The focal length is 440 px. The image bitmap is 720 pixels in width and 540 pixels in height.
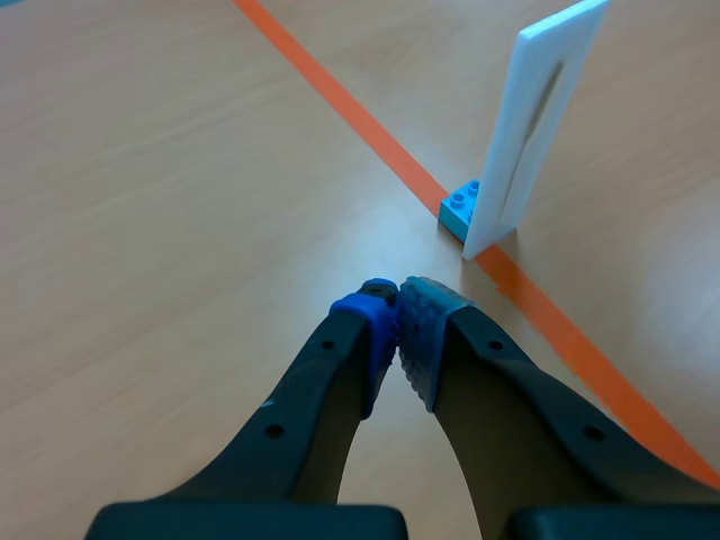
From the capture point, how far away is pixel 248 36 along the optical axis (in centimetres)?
38.7

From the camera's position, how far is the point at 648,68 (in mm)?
353

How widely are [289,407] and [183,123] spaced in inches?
12.98

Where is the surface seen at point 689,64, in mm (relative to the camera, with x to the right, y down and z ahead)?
(262, -172, 353)

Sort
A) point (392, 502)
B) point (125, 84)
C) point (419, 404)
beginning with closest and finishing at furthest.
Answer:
point (392, 502) < point (419, 404) < point (125, 84)

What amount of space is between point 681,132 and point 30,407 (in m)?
0.463

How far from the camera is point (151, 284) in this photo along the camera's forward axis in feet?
0.914

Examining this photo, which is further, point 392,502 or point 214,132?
point 214,132

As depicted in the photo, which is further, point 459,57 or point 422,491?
point 459,57

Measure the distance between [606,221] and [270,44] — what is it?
0.307 meters

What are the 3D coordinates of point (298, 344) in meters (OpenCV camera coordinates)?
(-0.038, 0.039, 0.257)

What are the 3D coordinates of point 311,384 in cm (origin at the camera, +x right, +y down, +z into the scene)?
(-1.0, 1.9, 8.0)

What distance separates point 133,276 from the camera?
0.281m

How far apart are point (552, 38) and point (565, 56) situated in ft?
0.062

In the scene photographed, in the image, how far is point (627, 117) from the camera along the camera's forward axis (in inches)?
12.97

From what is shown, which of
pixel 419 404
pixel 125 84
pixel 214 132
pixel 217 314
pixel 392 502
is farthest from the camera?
pixel 125 84

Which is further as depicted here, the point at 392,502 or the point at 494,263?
the point at 494,263

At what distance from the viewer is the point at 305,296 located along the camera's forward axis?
10.68 inches

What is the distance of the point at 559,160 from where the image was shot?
12.31 inches

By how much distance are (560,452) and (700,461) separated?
0.222 m

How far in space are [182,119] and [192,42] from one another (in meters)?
0.095

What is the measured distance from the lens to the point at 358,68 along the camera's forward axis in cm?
36.4

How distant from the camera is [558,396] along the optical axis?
74 mm
